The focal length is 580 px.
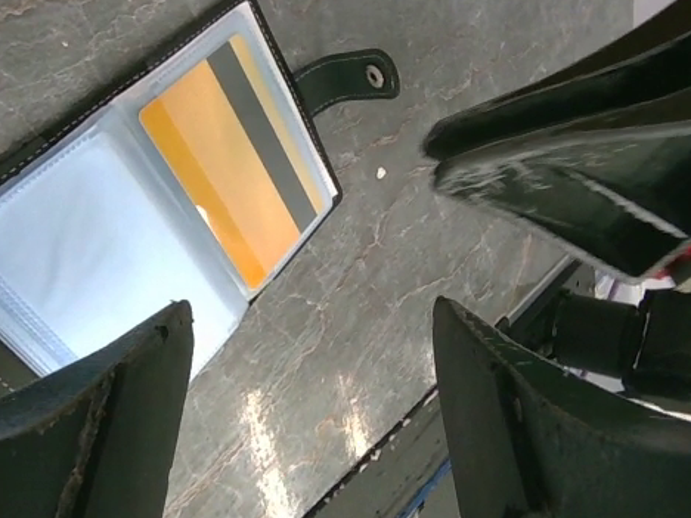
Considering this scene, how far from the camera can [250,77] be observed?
0.712 feet

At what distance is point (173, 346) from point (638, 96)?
0.16m

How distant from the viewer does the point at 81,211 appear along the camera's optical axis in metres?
0.17

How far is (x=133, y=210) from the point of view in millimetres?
186

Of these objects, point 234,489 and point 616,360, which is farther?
point 616,360

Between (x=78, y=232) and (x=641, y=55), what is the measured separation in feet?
0.59

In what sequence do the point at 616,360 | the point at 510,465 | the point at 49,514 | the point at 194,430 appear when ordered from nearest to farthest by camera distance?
the point at 49,514 < the point at 510,465 < the point at 194,430 < the point at 616,360

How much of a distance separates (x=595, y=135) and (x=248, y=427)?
0.590ft

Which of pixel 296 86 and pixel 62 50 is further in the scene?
pixel 296 86

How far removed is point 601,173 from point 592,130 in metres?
0.02

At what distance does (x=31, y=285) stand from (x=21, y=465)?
0.384ft

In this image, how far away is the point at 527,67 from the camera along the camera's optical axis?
424 millimetres

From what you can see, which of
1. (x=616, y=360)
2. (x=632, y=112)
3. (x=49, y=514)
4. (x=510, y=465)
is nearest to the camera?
(x=49, y=514)

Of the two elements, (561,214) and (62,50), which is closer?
(62,50)

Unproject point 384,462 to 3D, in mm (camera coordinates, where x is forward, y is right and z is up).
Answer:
(341, 22, -118)

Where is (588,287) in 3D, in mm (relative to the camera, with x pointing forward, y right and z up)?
(559, 230, -26)

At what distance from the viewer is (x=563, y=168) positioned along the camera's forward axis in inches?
6.97

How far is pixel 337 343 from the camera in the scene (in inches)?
11.57

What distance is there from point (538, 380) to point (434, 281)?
0.27m

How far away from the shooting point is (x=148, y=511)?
0.361 ft

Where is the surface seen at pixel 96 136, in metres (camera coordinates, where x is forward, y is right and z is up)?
(0.173, -0.077, 0.038)

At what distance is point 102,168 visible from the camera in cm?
17.6

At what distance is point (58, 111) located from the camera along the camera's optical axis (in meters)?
0.17
